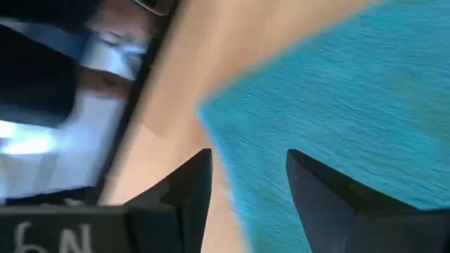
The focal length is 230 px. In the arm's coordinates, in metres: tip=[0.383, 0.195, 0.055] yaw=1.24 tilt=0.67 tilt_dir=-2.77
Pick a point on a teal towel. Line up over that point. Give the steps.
Teal towel: at (337, 105)
Where the gripper would land: (276, 162)
Error right in the image ≈ 0.041 m
Error up in the image ≈ 0.036 m
Image right, in the arm's axes = (cos(yaw), sin(yaw)) = (cos(1.24), sin(1.24)) = (0.325, 0.946)
Image up, in the arm's axes = (-sin(yaw), cos(yaw)) = (-0.946, 0.325)
Move = error right × image right + error up × image up = 0.041 × (0.325, 0.946) + 0.036 × (-0.946, 0.325) = (-0.021, 0.050) m
Goal = tip + move = (0.383, 0.195) + (-0.021, 0.050) = (0.362, 0.245) m
Length of the move = √((-0.021)² + 0.050²) = 0.054 m
Lined up before moving (within 0.02 m)? 0.054 ≥ 0.02, so no
